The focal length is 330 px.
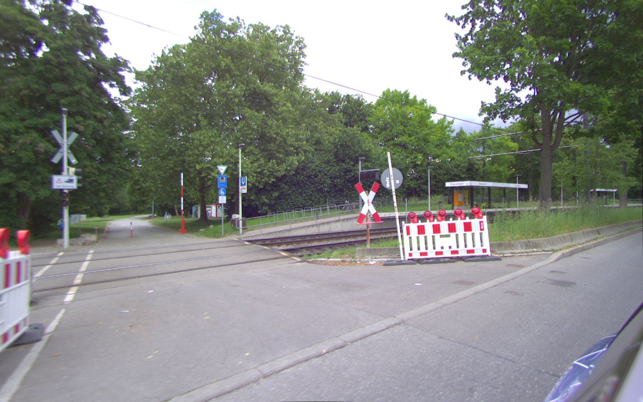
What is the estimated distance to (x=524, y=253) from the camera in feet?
28.6

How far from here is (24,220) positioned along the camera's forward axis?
1835cm

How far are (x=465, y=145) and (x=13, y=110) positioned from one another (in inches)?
1841

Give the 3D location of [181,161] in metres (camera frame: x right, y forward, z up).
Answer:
(-11.49, 28.06, 2.92)

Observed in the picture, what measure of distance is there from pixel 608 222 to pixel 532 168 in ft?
144

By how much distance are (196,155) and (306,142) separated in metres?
9.84

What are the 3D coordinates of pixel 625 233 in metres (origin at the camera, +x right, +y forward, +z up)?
(12.42, 13.39, -1.43)

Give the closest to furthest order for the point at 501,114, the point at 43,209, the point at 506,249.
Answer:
the point at 506,249
the point at 501,114
the point at 43,209

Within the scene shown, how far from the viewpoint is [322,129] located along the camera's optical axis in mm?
32585

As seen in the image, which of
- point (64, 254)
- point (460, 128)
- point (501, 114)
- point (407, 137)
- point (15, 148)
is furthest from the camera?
point (460, 128)

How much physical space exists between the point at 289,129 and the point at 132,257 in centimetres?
1824

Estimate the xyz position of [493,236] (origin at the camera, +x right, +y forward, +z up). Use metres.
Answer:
(5.14, 9.71, -1.10)

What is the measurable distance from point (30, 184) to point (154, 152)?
14932 millimetres

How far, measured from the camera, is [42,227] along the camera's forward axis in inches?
850

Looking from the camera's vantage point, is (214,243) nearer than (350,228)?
Yes

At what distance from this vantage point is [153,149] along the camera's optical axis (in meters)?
28.8

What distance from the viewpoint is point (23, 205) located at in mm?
18851

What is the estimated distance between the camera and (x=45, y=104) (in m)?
17.4

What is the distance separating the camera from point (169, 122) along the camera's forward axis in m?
27.9

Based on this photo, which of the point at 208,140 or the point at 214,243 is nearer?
the point at 214,243

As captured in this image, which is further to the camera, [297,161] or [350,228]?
[297,161]

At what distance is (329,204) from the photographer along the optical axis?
2624 cm

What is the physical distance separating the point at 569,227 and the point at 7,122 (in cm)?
2336
